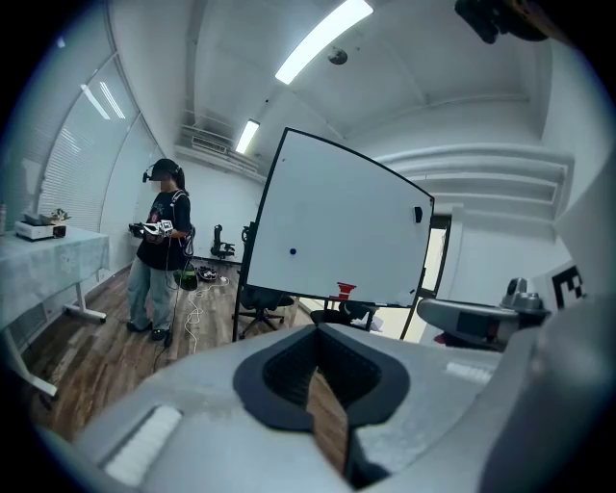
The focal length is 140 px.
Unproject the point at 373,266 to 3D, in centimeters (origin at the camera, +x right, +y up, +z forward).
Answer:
(39.3, -11.0, 86.4)

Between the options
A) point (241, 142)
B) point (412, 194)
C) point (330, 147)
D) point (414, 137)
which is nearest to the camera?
point (330, 147)

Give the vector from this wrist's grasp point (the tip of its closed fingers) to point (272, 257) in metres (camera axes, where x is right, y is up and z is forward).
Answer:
(-0.205, 0.008, 0.624)

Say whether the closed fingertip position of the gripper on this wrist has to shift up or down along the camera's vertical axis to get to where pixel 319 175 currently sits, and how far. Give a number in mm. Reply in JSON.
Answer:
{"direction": "up", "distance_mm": 460}

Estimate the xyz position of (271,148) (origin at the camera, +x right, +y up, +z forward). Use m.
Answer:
(-0.939, 2.399, 3.018)

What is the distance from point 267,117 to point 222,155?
1810 mm

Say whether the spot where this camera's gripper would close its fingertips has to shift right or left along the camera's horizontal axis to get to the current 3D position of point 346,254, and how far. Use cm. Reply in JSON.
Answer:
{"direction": "right", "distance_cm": 19.8}

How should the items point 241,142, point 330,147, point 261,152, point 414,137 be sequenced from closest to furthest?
point 330,147
point 414,137
point 241,142
point 261,152

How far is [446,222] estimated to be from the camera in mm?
1264

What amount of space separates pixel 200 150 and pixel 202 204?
1.451 metres

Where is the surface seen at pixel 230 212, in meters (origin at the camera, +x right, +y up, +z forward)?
(-2.354, 1.067, 3.865)

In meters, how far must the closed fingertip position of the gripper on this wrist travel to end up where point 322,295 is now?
0.731

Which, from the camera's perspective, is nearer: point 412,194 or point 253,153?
point 412,194

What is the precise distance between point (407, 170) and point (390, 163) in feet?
0.584

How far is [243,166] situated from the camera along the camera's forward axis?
353.4cm

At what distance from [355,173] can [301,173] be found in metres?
0.329

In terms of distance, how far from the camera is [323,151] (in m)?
0.751

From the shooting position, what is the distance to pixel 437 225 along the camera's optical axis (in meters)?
1.351

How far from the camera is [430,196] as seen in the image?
951mm

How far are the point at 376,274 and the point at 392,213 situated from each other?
0.417 meters

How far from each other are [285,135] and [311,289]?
35.09 inches

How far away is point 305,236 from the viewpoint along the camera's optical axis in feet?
2.503

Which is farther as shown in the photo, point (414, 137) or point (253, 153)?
point (253, 153)

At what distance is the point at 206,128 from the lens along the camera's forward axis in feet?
7.906

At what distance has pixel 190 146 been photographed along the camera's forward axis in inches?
103.68

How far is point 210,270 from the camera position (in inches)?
110.29

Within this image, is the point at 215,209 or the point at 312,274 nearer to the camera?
the point at 312,274
